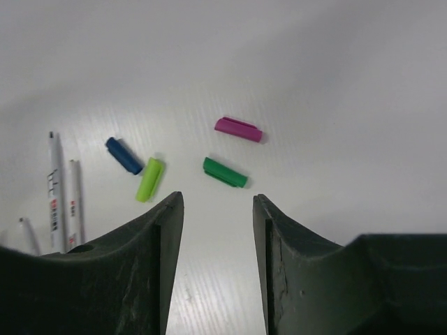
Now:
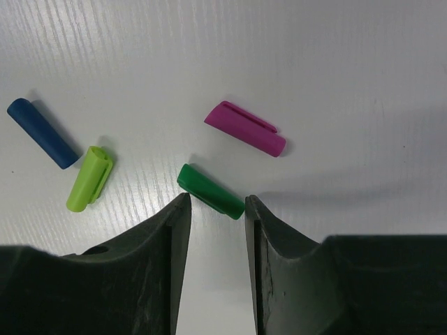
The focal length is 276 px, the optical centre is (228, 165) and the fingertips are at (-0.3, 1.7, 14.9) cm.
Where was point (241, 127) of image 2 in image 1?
[235, 127]
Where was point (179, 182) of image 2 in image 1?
[204, 169]
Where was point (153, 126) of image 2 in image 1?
[186, 140]
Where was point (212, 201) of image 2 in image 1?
[225, 178]
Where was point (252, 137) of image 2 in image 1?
[242, 132]
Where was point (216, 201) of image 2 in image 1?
[228, 177]
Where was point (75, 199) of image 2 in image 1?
[141, 193]
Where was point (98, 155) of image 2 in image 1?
[155, 161]
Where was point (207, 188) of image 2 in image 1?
[221, 170]
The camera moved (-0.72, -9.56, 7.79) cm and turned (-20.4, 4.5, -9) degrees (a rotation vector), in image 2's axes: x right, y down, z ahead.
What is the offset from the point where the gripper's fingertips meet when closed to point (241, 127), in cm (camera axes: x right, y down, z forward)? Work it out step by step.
Match in image 1: (235, 127)
Lens distortion: small
With the camera's turn undone = (235, 127) rotated by (20.4, -4.5, 9) degrees = (228, 17)
Parallax in y = 17 - 127 = -110 px
Pixels from centre = 17 - 165 = -148 px
Depth = (focal length × move down - pixels from centre × move ahead) / parallax = (276 × (-9.56) - (-148) × 7.79) / (-110) = (-2638.56 - (-1152.92)) / (-110) = -1485.64 / (-110) = 13.5 cm
Right of the camera = (x - centre x) × depth / focal length = (241 - 228) × 13.5 / 276 = 0.6 cm
Down from the camera = (y - centre y) × depth / focal length = (127 - 165) × 13.5 / 276 = -1.9 cm
From the fingertips = (right, down, depth) - fingertips = (0.6, -1.9, 13.5) - (-0.3, 1.7, 14.9) = (0.9, -3.6, -1.4) cm
Is that point where the fingertips would close? no
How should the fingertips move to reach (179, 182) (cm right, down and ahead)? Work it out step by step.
Match in image 1: (204, 169)
Lens distortion: small
With the camera's turn undone = (204, 169) rotated by (20.4, -4.5, 9) degrees = (187, 61)
Parallax in y = 61 - 182 = -121 px
Pixels from centre = 61 - 165 = -104 px
Depth = (focal length × move down - pixels from centre × move ahead) / parallax = (276 × (-9.56) - (-104) × 7.79) / (-121) = (-2638.56 - (-810.16)) / (-121) = -1828.4 / (-121) = 15.1 cm
Right of the camera = (x - centre x) × depth / focal length = (179 - 228) × 15.1 / 276 = -2.7 cm
Down from the camera = (y - centre y) × depth / focal length = (182 - 165) × 15.1 / 276 = 0.9 cm
From the fingertips = (right, down, depth) - fingertips = (-2.7, 0.9, 15.1) - (-0.3, 1.7, 14.9) = (-2.4, -0.8, 0.2) cm
Is that point where the fingertips would close? maybe
